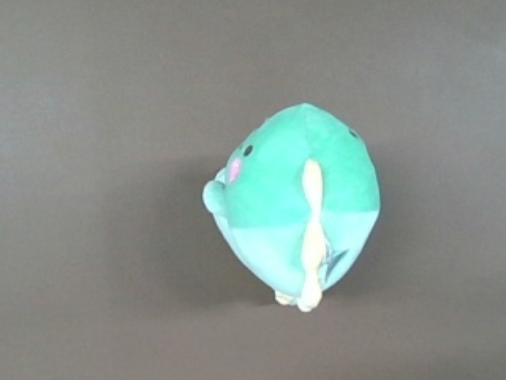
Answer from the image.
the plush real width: 11 centimetres.
